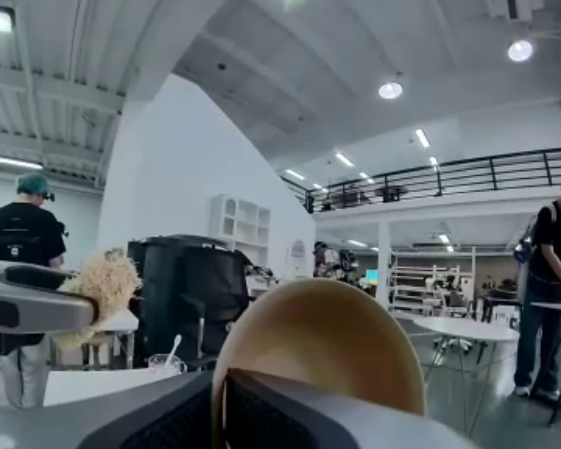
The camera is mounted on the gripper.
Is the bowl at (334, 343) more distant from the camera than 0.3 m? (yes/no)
No.

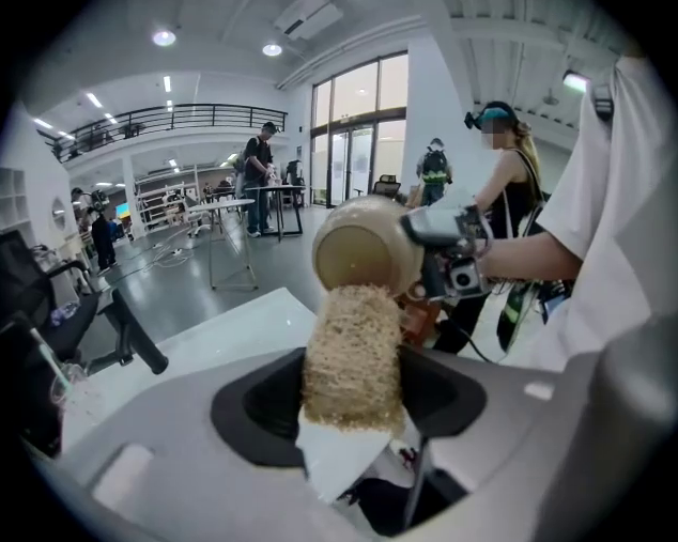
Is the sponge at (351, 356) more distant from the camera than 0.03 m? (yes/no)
Yes.

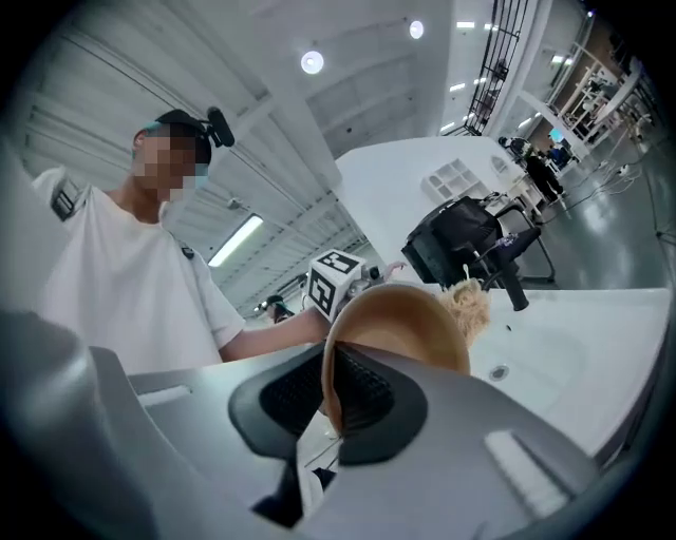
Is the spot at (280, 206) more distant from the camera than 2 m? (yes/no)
Yes.

